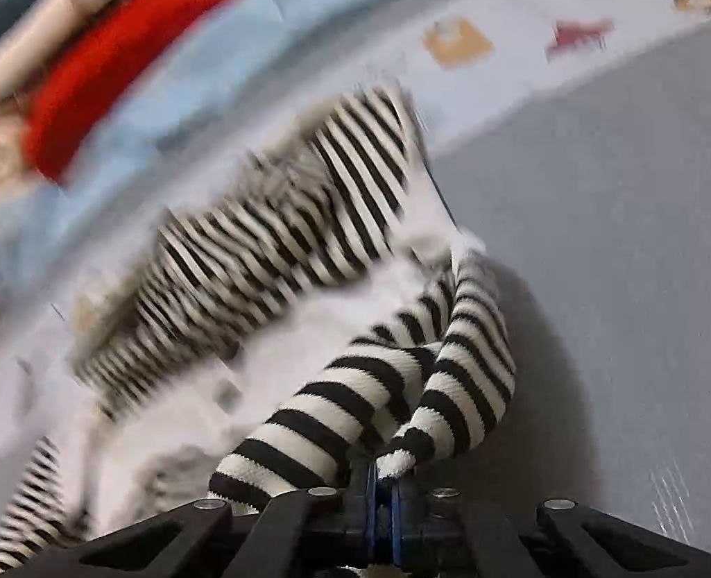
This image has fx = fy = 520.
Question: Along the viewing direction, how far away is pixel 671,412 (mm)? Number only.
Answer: 206

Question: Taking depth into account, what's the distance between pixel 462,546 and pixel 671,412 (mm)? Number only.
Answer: 180

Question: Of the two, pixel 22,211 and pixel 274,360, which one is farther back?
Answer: pixel 22,211

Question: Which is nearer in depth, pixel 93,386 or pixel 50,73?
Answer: pixel 93,386

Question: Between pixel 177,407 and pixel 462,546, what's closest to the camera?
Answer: pixel 462,546

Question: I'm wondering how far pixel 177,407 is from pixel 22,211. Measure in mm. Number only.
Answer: 866

